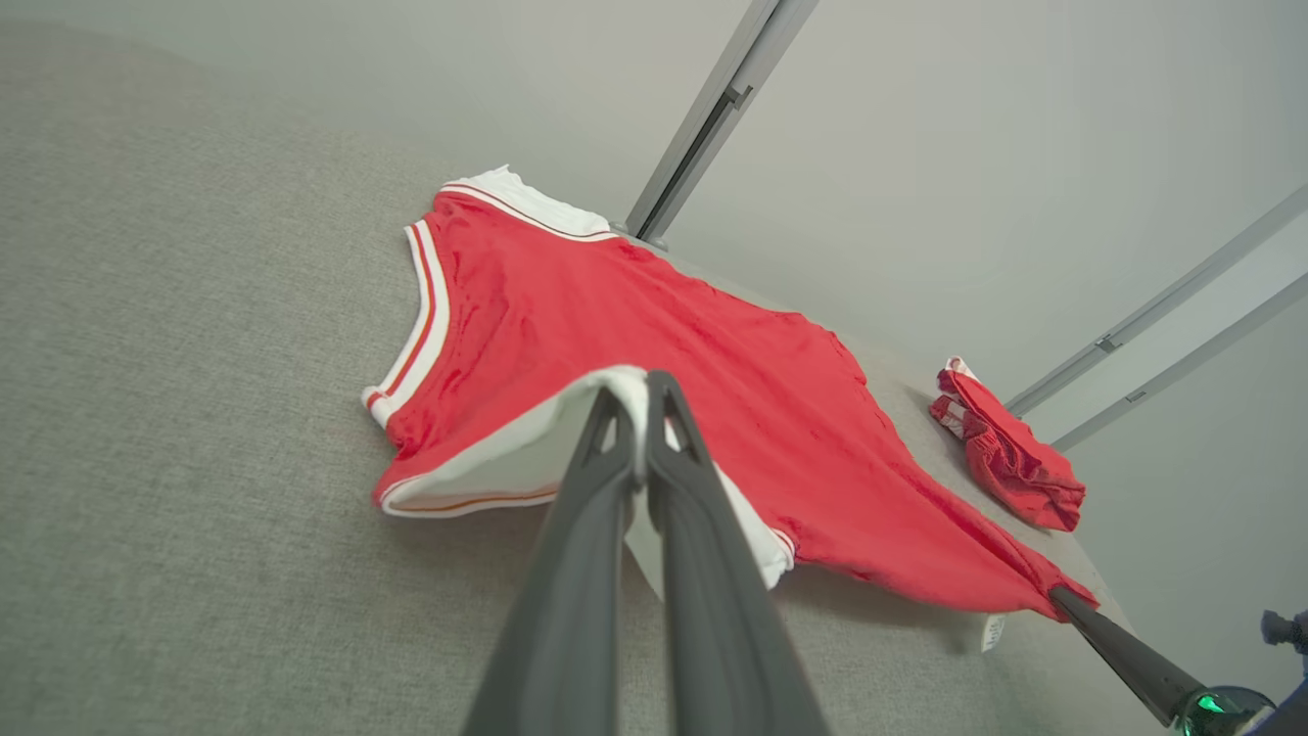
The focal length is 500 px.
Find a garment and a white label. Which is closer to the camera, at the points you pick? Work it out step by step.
Garment: at (1019, 466), depth ≈ 46.5 cm
White label: at (992, 637), depth ≈ 33.8 cm
Compare the depths: 33.8 < 46.5
Closer: white label
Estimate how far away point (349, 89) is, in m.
0.64
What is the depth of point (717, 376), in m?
0.37
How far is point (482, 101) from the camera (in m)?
0.66
